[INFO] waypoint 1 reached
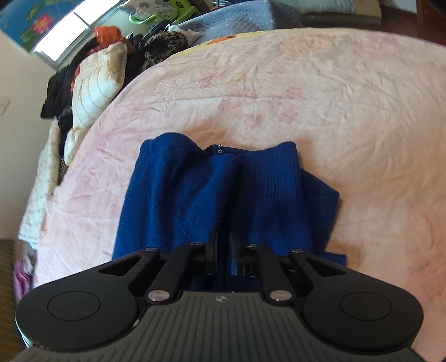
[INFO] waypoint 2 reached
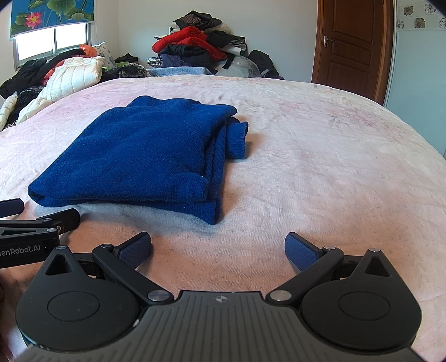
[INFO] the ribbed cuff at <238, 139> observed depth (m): 0.23
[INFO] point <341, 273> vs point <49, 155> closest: point <341, 273>
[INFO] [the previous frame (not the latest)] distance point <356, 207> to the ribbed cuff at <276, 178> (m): 0.08
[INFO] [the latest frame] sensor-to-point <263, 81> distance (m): 0.65
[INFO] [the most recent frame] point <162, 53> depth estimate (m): 1.61
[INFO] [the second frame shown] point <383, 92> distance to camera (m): 0.98
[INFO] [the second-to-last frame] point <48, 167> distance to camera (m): 0.72
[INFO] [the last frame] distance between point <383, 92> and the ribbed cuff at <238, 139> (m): 1.46
